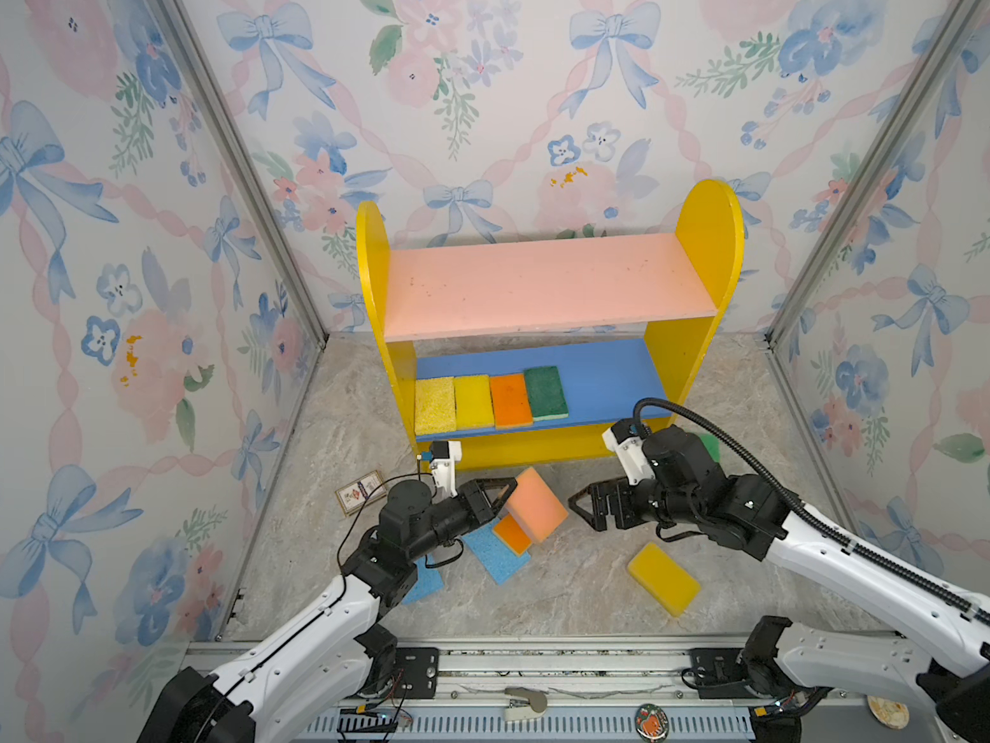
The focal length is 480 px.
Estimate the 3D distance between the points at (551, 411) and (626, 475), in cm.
25.6
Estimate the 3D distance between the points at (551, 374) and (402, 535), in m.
0.46
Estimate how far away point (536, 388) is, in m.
0.92
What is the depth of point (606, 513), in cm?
65.3
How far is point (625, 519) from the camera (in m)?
0.64
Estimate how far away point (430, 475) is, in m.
0.73
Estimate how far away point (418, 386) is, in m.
0.93
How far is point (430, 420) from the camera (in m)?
0.88
